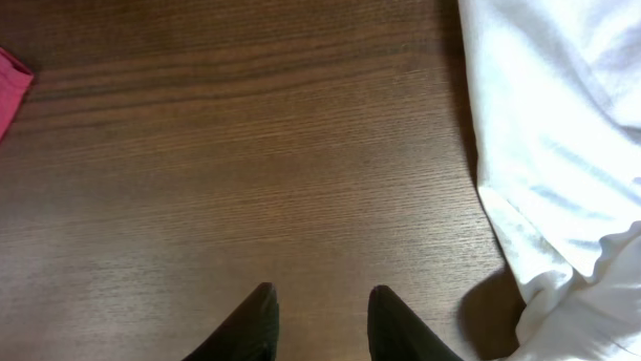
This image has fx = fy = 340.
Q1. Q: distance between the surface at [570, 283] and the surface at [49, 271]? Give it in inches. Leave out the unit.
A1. 15.1

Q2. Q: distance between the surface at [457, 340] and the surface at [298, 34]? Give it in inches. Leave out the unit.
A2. 10.4

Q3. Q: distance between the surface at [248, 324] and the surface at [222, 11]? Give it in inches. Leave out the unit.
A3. 7.2

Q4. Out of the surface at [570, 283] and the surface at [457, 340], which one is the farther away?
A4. surface at [457, 340]

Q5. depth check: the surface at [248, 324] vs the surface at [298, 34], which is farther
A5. surface at [298, 34]

